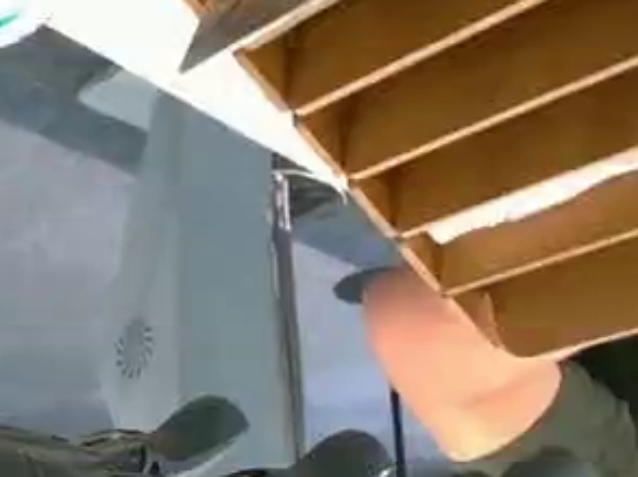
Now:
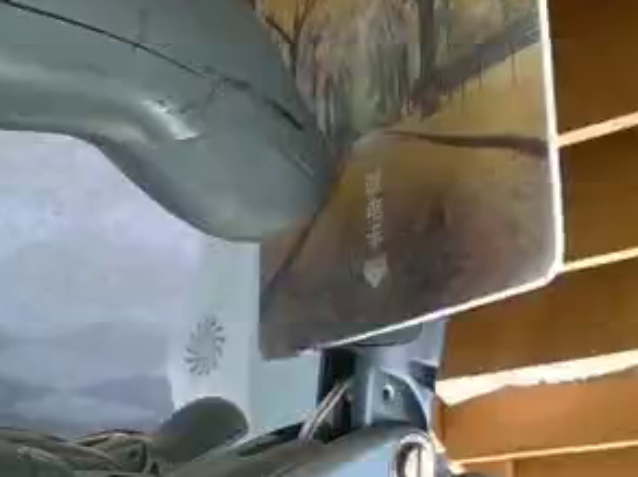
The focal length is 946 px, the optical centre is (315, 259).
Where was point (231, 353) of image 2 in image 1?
[160, 351]
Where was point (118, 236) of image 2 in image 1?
[36, 258]
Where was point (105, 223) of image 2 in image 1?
[22, 245]
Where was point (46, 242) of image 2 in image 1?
out of view
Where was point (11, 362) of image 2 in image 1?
out of view
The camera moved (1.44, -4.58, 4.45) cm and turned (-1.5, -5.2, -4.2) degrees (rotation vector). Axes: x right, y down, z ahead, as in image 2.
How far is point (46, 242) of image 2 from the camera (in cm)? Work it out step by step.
Match in image 1: out of view, so can't triangulate
Depth ≈ 228.8 cm
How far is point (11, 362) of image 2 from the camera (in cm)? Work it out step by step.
Match in image 1: out of view, so can't triangulate
Depth ≈ 326.7 cm
